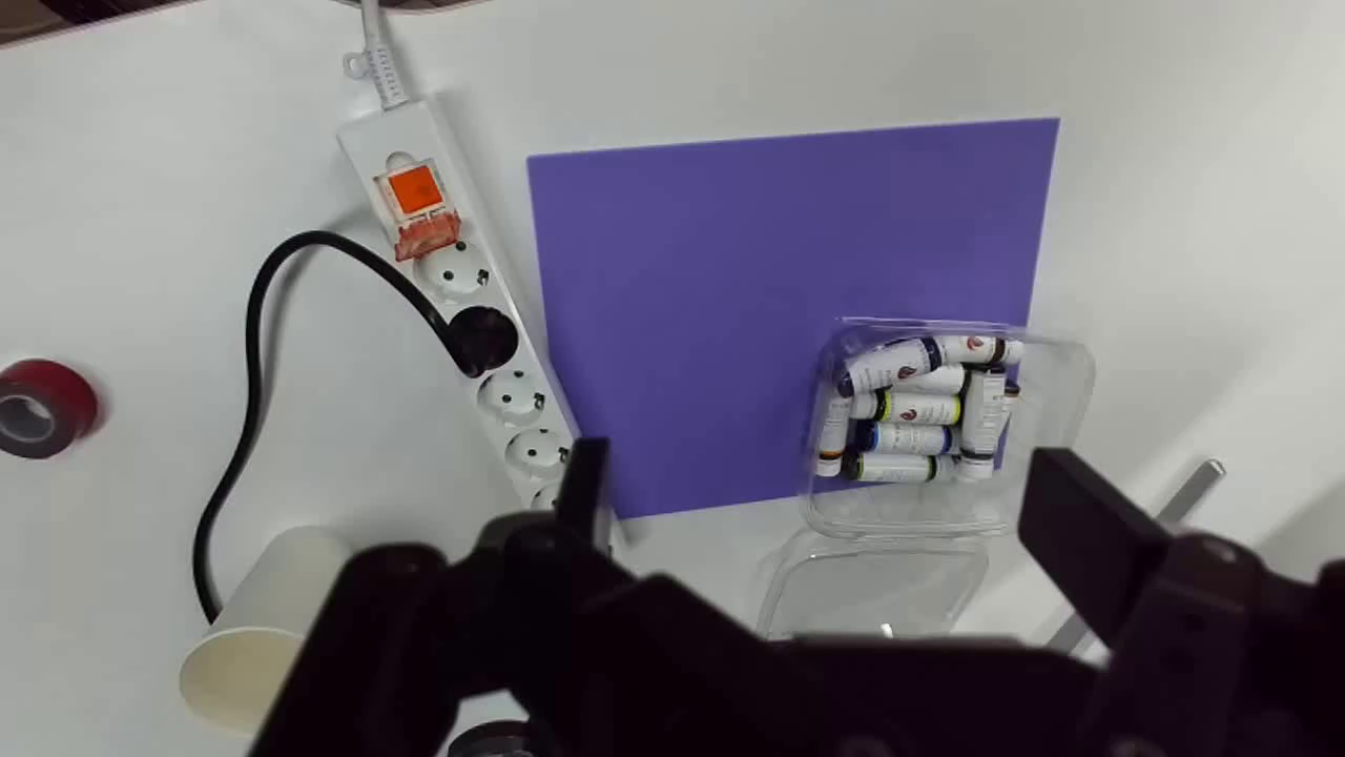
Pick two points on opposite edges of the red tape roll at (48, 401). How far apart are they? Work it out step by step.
Actual size ≈ 5.4 cm
Edge pixels: (48, 361), (48, 456)
Apparent size = 456 - 361 = 95 px
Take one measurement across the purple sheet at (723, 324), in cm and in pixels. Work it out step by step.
Actual size ≈ 32.5 cm
Edge pixels: (549, 339), (1028, 300)
Apparent size = √((1028 - 549)² + (339 - 300)²) = 481 px
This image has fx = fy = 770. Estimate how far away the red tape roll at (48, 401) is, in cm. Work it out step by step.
Depth = focal length · actual size / apparent size = 770 · 5.4 / 95 = 43.8 cm
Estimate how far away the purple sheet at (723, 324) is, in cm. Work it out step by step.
Depth = focal length · actual size / apparent size = 770 · 32.5 / 481 = 52.0 cm
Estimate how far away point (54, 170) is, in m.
0.395
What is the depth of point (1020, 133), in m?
0.475
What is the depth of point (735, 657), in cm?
8.4
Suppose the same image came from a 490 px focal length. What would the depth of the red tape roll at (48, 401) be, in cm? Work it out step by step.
Depth = focal length · actual size / apparent size = 490 · 5.4 / 95 = 27.9 cm
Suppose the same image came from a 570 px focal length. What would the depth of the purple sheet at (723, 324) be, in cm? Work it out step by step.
Depth = focal length · actual size / apparent size = 570 · 32.5 / 481 = 38.5 cm
